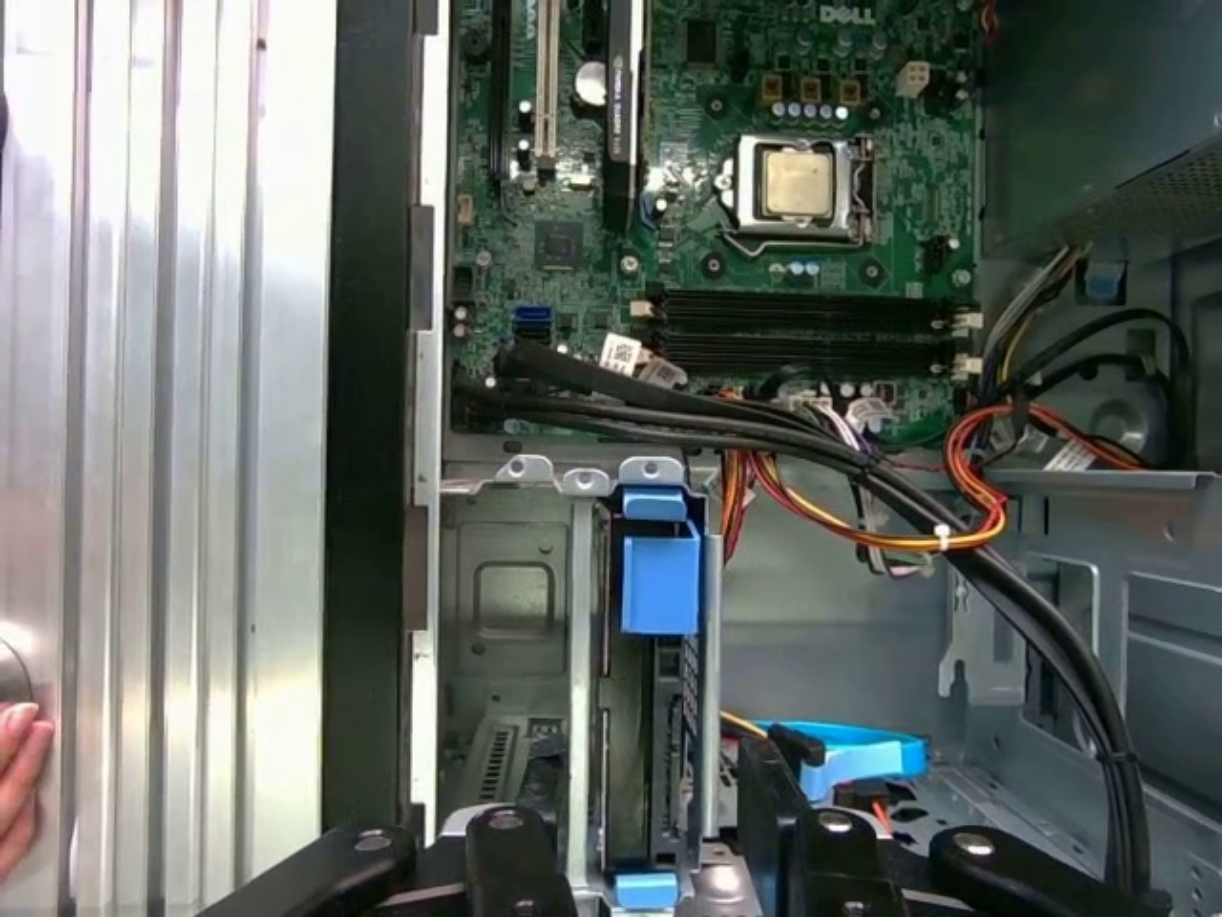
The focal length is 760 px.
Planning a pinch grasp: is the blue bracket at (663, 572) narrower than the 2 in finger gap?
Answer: yep
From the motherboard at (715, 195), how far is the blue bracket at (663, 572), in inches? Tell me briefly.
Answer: Estimated: 8.3 in.
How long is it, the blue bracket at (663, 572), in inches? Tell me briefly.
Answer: Roughly 1.6 in.
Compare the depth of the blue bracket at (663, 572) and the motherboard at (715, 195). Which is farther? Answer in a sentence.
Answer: My answer is the motherboard.
